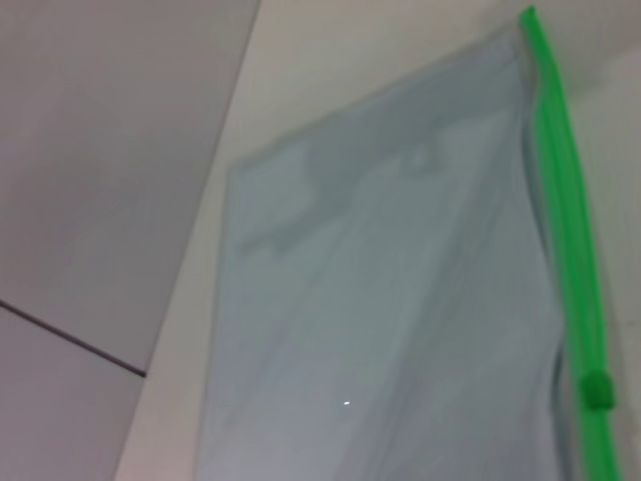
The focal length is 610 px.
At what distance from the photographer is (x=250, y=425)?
374 mm

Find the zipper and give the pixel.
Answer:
(566, 220)

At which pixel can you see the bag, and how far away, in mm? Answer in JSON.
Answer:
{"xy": [381, 301], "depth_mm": 343}

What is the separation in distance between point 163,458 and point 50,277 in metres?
0.146

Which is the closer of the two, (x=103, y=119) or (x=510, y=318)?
(x=510, y=318)

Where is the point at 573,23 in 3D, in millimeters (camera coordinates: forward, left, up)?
(322, -135, 115)

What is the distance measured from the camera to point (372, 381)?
32.6cm

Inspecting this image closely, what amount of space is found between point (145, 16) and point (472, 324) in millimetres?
407

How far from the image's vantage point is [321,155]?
1.413 ft

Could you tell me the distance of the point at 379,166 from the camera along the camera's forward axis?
0.385 m

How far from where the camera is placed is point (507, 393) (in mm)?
279

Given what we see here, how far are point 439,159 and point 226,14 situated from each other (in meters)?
0.366

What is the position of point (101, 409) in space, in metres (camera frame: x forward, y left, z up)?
(0.433, 0.149, -0.117)

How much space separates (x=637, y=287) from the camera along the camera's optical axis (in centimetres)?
25.0

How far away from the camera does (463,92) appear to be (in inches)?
14.13

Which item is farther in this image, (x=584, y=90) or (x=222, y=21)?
(x=222, y=21)

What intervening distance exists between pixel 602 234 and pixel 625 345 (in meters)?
0.050

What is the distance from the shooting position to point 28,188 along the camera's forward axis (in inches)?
16.64

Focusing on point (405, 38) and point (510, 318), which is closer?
point (510, 318)
